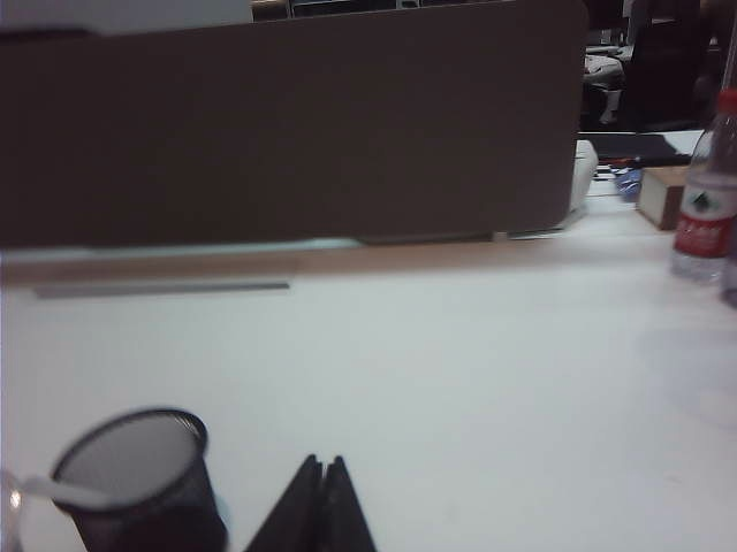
Question: How far is the straw located at column 58, row 493 displaced vertically from the end effector's aim, in the end effector frame? Use a full sentence.
Answer: In the end effector frame, the vertical misalignment between the approach axis and the straw located at column 58, row 493 is 18.7 cm down.

Question: Measure the sideways offset of the holder located at column 138, row 472 from the jaws. Use a full sentence.
Answer: To be in line with the holder located at column 138, row 472, the fingertips should slide 14.6 cm left.

Question: How far forward, along the gripper's axis, is the straw located at column 58, row 493 from the tips of the jaws? Use a full sentence.
Answer: The fingertips would draw level with the straw located at column 58, row 493 after a forward move of 12.8 cm.

Question: I want to know how far the holder located at column 138, row 472 is from the camera. Use a full sentence.
Answer: Looking through the camera, the holder located at column 138, row 472 is about 33.7 cm away.

Question: Is the straw located at column 58, row 493 to your left, gripper-wise? Write 1 for yes and 0 for no.
Answer: 1

